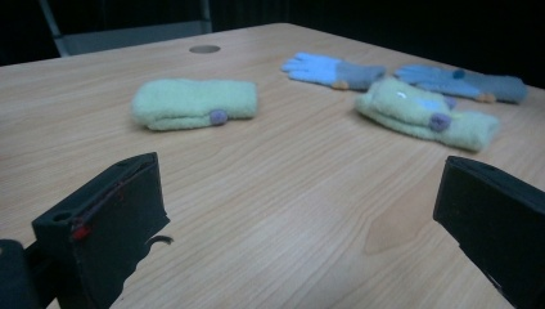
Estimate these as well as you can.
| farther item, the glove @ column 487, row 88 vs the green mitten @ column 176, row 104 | the glove |
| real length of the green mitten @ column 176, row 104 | 0.106 m |
